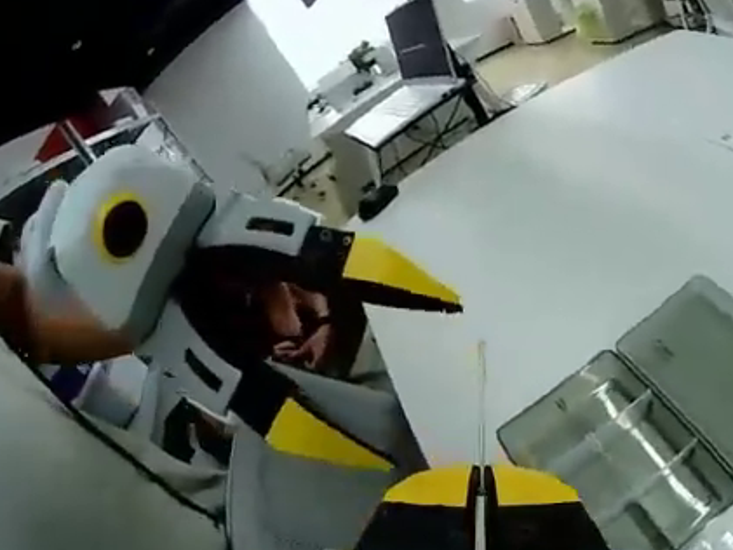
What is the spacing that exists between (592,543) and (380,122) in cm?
93.7

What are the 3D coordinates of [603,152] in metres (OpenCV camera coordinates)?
(0.355, -0.203, 0.464)

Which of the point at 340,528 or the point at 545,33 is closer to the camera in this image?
the point at 340,528

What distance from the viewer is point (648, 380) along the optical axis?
0.659ft

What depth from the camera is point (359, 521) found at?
27.4 centimetres

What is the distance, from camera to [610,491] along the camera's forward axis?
197 millimetres

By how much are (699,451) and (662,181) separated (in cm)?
36.3

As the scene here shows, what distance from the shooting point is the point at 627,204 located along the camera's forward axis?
36.9 cm

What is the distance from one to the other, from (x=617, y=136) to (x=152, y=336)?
0.649m

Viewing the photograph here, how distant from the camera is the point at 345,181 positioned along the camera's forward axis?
2868 mm

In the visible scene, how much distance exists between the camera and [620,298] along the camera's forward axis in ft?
0.984

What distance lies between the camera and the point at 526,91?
102.95 inches

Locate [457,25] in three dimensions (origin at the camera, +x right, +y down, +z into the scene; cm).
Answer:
(87.6, -311.2, 369.0)

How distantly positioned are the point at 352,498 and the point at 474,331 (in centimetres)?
22.5

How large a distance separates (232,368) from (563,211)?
1.464ft

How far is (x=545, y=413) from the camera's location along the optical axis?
10.15 inches

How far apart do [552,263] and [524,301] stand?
6.1cm

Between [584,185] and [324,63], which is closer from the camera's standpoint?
[584,185]

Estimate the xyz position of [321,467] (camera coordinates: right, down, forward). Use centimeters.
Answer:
(-5.0, 17.2, 30.3)

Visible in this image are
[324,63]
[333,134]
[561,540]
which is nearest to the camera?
[561,540]

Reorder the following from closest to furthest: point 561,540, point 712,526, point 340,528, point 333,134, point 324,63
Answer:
1. point 561,540
2. point 712,526
3. point 340,528
4. point 333,134
5. point 324,63

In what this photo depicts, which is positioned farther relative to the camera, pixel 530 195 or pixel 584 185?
pixel 530 195

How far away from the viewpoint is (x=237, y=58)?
3.504 m
